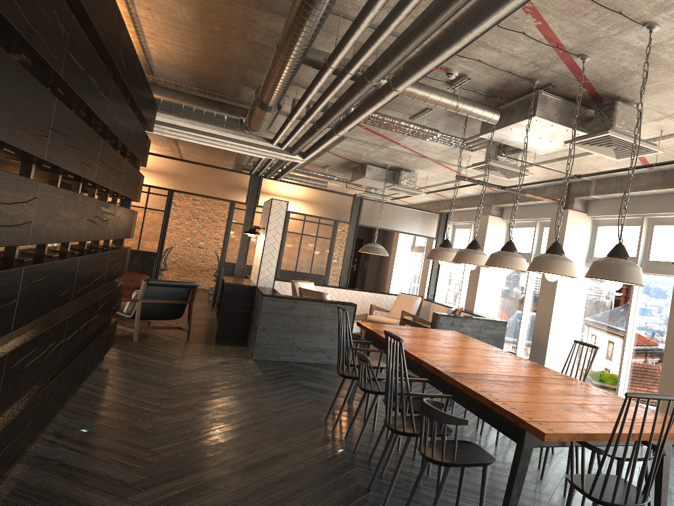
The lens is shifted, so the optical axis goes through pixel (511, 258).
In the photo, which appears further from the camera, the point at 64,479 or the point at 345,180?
the point at 345,180

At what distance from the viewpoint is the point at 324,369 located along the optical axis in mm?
6920

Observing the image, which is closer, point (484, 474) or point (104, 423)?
point (484, 474)

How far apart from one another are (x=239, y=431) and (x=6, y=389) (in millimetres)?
1887

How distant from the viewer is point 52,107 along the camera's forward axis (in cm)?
244

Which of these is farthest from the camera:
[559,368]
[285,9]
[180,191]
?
[180,191]

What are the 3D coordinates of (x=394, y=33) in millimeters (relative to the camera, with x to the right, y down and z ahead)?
(-838, -1614, 3927)

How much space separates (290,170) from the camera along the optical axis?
9.09m

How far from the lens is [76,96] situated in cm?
285

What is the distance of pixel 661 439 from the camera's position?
2743 millimetres

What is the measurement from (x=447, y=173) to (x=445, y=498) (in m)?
6.54

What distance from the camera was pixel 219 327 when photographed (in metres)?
7.69

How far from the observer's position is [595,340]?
814cm

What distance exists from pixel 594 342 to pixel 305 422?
15.0ft

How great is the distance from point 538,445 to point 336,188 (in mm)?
12279

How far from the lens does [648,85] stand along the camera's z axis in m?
4.18

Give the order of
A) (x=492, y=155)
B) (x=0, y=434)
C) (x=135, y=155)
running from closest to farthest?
(x=0, y=434) → (x=135, y=155) → (x=492, y=155)

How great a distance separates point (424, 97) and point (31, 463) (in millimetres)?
3527

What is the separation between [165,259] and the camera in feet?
42.9

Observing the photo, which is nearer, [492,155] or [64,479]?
[64,479]

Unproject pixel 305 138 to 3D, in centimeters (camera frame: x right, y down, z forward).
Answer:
(-235, -138, 627)

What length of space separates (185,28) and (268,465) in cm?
353

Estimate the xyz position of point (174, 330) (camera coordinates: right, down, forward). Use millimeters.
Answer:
(-4890, 1046, 7976)
